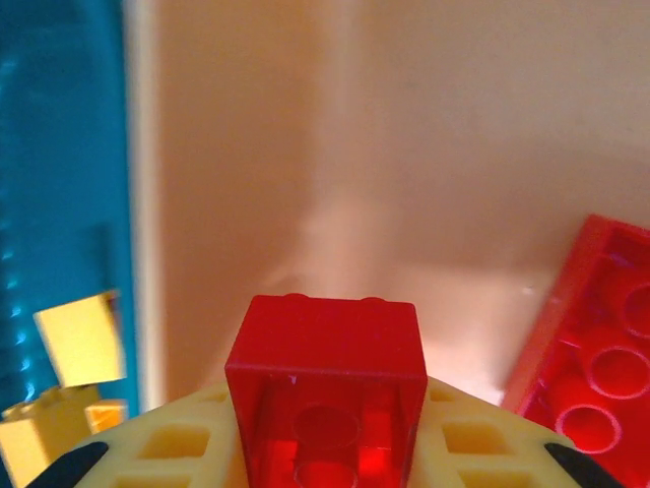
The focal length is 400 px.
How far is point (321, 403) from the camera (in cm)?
6.6
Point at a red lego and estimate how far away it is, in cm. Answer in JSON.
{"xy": [326, 375], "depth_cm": 6.3}
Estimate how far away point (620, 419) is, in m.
0.09
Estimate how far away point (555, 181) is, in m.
0.11
